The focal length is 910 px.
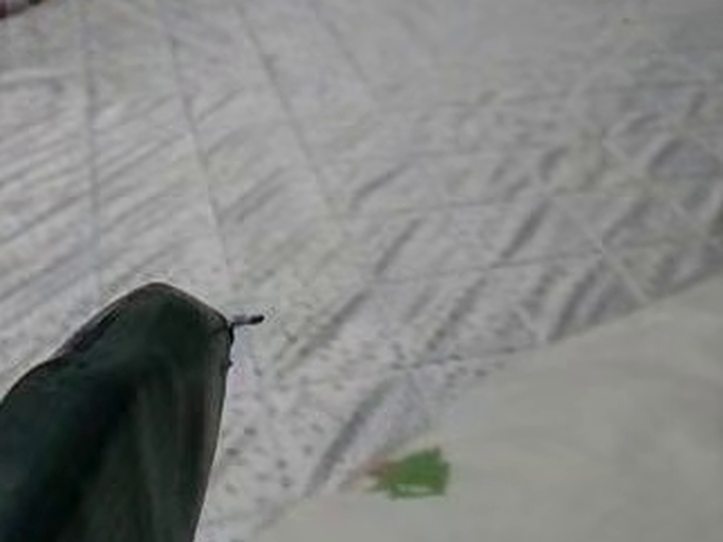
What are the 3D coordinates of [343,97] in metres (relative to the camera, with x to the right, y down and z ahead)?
(-0.017, -0.180, 0.966)

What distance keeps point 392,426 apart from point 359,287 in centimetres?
14.9

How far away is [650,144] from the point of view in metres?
0.873

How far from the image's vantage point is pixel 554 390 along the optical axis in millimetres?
398

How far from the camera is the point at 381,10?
1181 millimetres

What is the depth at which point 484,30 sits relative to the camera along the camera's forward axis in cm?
111.8

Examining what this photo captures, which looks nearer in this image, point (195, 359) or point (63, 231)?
point (195, 359)

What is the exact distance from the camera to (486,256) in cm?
72.6

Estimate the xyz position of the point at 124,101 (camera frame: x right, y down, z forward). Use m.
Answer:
(-0.240, -0.172, 0.975)

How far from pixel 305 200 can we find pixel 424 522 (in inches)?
19.16

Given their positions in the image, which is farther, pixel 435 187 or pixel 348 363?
pixel 435 187

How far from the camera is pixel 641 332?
1.401ft

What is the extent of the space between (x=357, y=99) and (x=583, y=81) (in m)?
0.250

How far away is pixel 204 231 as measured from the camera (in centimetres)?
76.3

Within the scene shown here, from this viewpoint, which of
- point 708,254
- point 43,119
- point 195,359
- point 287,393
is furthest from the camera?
point 43,119

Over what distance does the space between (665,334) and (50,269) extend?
492 mm

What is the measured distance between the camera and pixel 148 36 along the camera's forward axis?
3.690ft

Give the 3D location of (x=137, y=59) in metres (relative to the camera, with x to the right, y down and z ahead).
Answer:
(-0.248, -0.236, 1.066)

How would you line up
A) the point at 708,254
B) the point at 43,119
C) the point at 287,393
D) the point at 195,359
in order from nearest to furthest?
the point at 195,359 < the point at 287,393 < the point at 708,254 < the point at 43,119

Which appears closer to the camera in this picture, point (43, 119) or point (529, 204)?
point (529, 204)

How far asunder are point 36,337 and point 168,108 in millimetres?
363

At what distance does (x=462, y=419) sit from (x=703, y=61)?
0.785 metres

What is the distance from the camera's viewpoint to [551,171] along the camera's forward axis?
83.5cm
